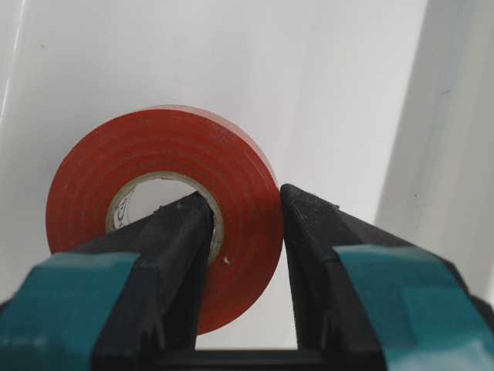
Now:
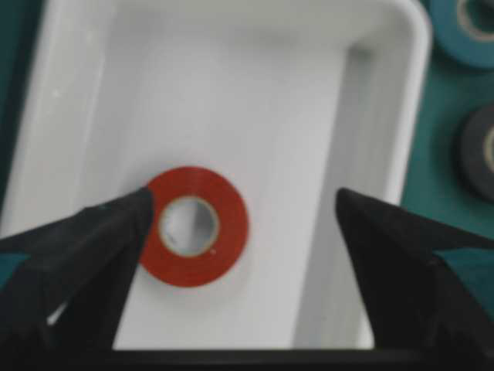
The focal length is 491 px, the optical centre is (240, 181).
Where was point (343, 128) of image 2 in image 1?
[436, 50]
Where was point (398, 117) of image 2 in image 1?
out of view
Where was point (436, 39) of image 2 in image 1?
out of view
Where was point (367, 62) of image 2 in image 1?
out of view
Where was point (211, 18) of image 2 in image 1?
out of view
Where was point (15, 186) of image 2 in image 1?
out of view
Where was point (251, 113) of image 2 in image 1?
[287, 20]
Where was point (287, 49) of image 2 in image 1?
out of view
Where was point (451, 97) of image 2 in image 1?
out of view
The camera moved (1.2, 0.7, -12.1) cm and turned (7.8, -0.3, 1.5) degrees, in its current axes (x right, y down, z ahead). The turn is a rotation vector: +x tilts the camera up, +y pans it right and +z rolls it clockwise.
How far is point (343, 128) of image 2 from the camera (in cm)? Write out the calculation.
In image 1: (436, 50)
Lens distortion: small
With the camera's turn undone = (436, 50) rotated by (-7.8, 0.3, -1.5) degrees = (431, 114)
Parallax in x = 431 − 343 = 88 px
Pixels from centre = 431 − 240 = 191 px
Depth = (focal length × move right − pixels from centre × move ahead) / parallax = (491 × 1.2 − 191 × (-12.1)) / 88 = (589.2 − (-2311.1)) / 88 = 2900.3 / 88 = 33.0 cm
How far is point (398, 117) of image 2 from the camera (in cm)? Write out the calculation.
In image 1: out of view, so can't triangulate
Depth ≈ 28.7 cm
